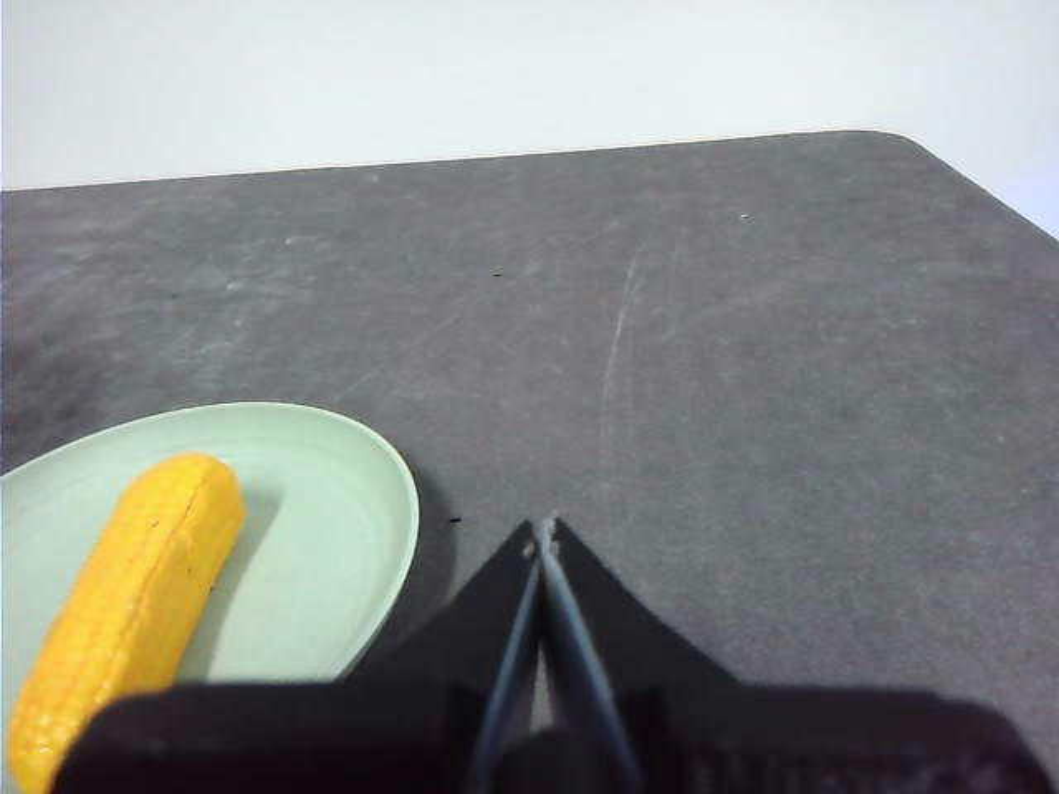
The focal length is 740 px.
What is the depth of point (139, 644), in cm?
22.8
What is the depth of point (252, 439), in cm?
34.5
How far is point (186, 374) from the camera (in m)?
0.43
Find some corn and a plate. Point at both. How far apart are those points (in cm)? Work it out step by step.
Corn: at (139, 596), depth ≈ 23.7 cm
Plate: at (356, 531), depth ≈ 30.3 cm
Gap in the image plane ≈ 5.2 cm
Depth gap = 30.3 - 23.7 = 6.6 cm
Distance = sqrt(gap in the image plane^2 + depth gap^2) = sqrt(5.2^2 + 6.6^2) = 8.4 cm
